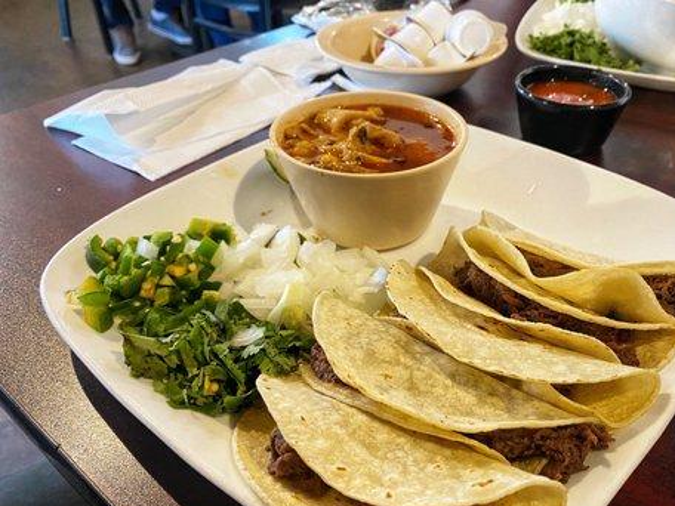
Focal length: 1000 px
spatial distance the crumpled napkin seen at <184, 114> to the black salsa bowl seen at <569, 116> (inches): 10.2
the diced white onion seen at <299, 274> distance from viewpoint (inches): 19.9
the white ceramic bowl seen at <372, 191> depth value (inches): 20.9
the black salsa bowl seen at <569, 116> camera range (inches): 24.8
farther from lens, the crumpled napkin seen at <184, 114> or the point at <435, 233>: crumpled napkin seen at <184, 114>
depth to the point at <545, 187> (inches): 23.3
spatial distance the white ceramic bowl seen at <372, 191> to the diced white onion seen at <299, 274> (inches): 2.5
